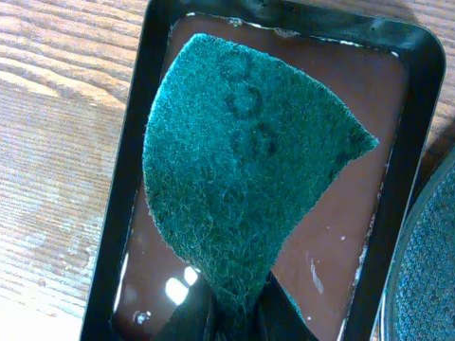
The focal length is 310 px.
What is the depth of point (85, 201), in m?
0.25
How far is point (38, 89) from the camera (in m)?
0.25
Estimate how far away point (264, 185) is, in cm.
7.3
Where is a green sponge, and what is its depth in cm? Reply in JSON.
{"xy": [255, 136], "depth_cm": 7.5}
